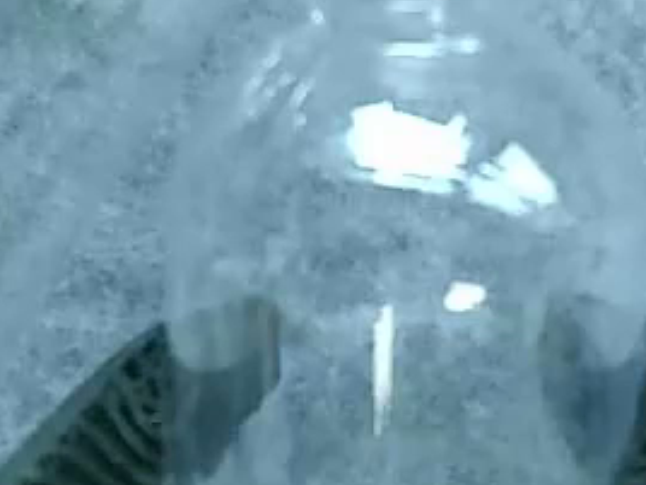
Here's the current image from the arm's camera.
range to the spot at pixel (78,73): 142 mm
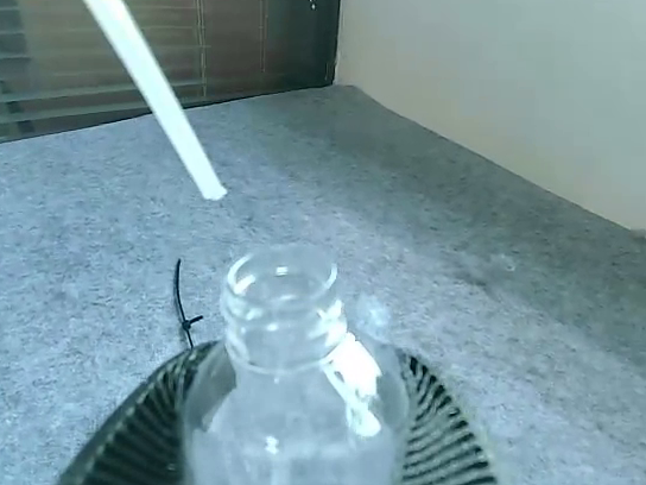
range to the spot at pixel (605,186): 498 mm
